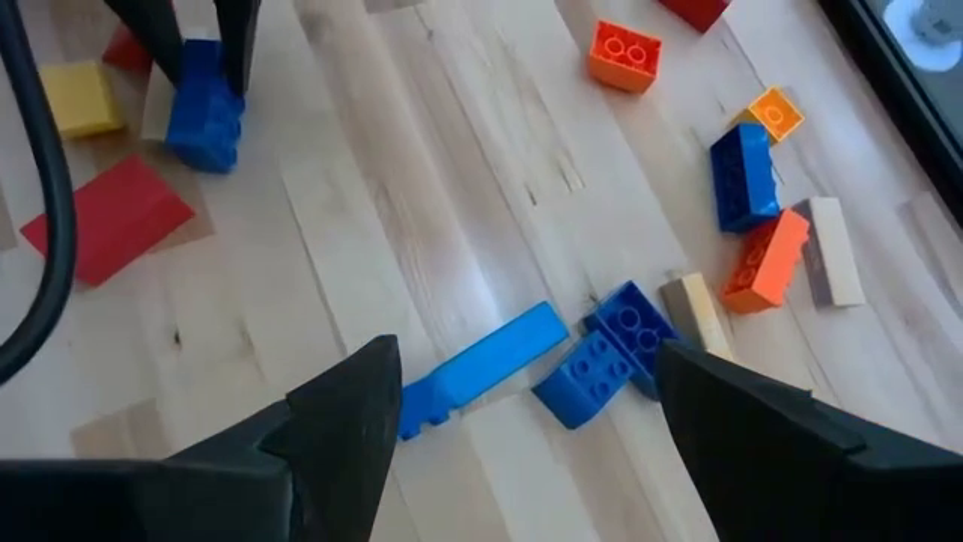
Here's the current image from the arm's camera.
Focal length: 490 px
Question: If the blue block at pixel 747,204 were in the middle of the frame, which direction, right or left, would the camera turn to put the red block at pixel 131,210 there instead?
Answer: Left.

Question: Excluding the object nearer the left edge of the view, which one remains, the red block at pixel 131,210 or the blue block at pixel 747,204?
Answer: The blue block.

